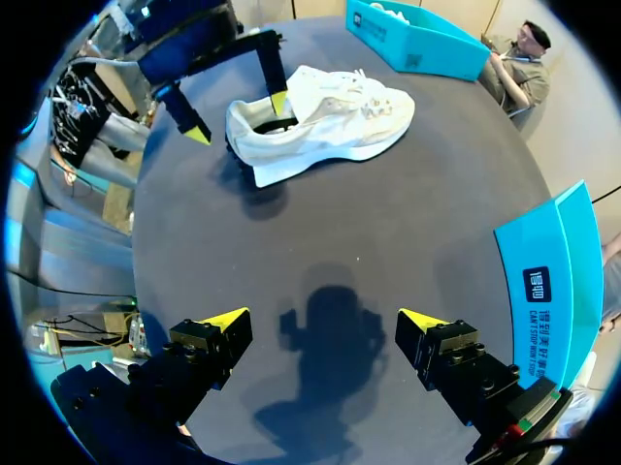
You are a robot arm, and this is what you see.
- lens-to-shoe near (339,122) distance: 21.2 centimetres
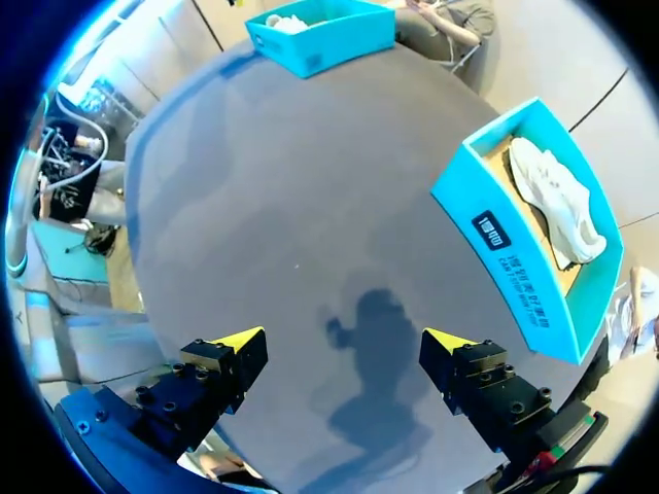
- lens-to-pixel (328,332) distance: 31.2 centimetres
